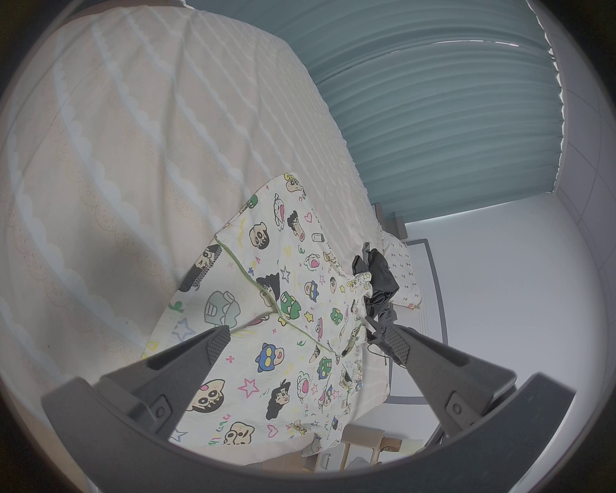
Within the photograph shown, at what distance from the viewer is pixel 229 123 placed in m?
0.218

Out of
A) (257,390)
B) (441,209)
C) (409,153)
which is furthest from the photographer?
(441,209)

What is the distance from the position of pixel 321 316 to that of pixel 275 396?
183mm

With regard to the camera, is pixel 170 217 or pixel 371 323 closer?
pixel 170 217

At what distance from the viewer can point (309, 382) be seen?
25.7cm

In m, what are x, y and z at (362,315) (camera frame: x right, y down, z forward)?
(0.195, 0.246, 0.545)

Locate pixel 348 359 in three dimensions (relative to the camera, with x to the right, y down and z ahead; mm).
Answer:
(124, 334, 426)

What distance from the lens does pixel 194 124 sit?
165 mm

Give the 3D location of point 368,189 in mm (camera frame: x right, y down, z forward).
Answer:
(634, -579, 1589)

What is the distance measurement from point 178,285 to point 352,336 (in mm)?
477

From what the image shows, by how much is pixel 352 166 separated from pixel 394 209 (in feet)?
3.249

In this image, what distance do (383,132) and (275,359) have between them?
1554mm

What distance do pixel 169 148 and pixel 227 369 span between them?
0.254m

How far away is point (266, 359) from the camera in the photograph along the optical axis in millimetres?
193

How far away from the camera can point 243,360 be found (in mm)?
162

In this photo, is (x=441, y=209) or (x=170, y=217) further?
(x=441, y=209)

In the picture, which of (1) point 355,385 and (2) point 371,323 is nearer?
(1) point 355,385

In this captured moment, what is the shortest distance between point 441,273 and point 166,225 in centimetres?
178.5

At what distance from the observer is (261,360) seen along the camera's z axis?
0.186 meters

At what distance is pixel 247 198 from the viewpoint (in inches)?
9.12

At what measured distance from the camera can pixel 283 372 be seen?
8.36 inches

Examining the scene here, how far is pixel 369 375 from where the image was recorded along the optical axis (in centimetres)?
58.5

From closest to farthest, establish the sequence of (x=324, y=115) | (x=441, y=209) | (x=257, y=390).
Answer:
(x=257, y=390), (x=324, y=115), (x=441, y=209)
